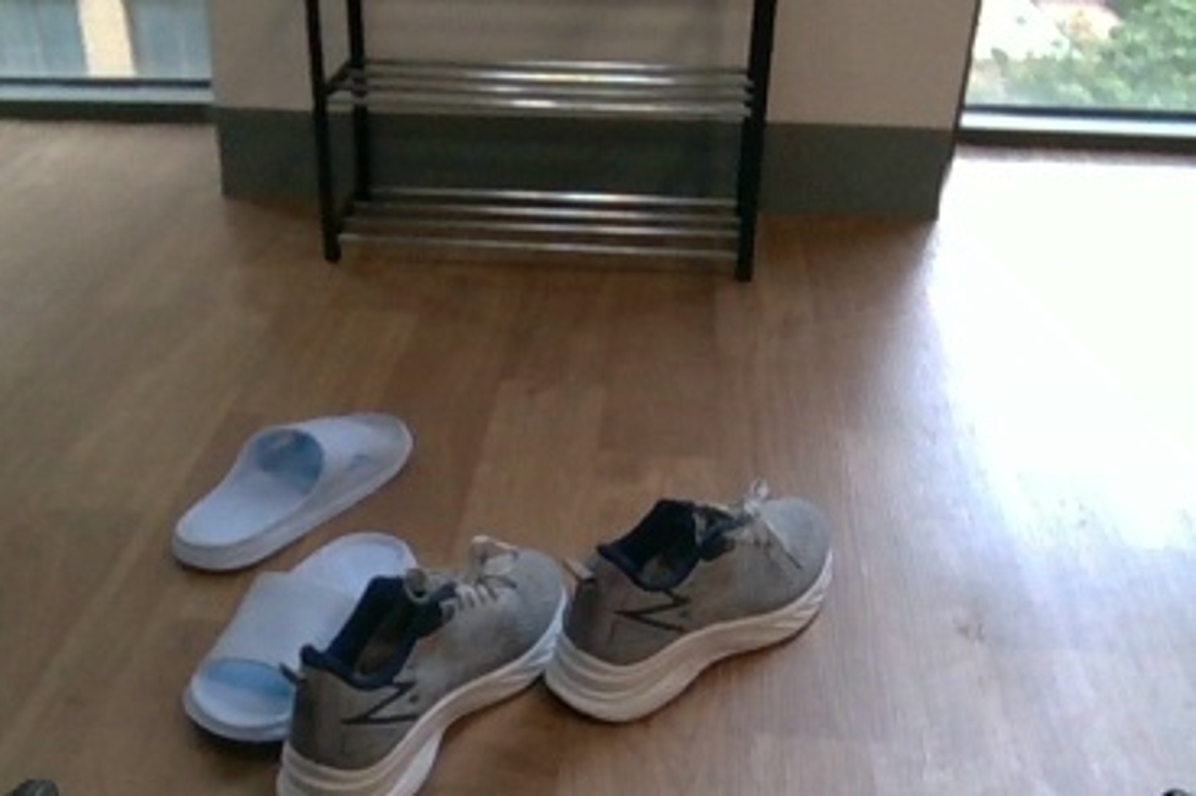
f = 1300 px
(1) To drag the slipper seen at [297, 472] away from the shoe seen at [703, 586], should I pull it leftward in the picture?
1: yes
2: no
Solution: 1: yes
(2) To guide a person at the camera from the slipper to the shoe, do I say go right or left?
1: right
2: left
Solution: 1: right
